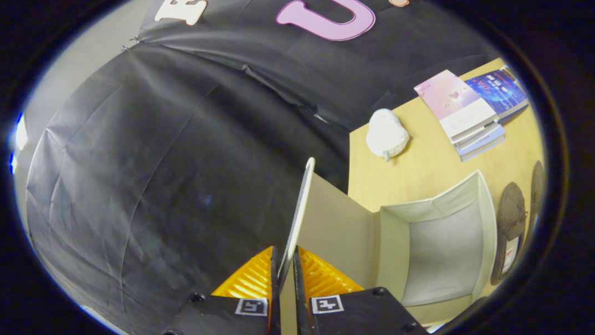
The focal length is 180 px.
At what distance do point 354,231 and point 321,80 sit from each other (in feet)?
2.27

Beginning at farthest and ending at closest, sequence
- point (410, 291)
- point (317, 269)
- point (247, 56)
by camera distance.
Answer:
point (247, 56), point (410, 291), point (317, 269)

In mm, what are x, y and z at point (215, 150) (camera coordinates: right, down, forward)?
(-248, -62, 509)

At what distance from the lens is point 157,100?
430 millimetres

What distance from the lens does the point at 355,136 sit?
75.4 cm

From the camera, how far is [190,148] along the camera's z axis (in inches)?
18.40

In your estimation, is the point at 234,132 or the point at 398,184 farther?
the point at 234,132

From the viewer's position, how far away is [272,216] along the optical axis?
553 mm

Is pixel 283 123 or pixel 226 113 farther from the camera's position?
pixel 283 123

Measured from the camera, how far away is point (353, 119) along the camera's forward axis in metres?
0.83

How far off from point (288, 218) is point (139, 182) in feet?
1.58

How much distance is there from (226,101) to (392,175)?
0.62 meters

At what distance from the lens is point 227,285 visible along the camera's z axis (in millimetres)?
73

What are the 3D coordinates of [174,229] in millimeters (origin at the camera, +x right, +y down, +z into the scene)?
(-324, 183, 372)

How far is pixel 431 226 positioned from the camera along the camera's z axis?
1.018 ft

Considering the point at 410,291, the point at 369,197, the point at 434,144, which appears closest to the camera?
the point at 410,291

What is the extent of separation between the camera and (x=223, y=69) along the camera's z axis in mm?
595

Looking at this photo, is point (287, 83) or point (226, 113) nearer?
point (226, 113)

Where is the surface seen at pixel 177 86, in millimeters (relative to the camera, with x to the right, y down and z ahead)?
(-419, -346, 481)

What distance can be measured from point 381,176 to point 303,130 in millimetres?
375

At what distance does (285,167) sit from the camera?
2.044ft

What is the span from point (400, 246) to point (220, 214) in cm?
47.1

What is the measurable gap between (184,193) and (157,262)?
0.24m
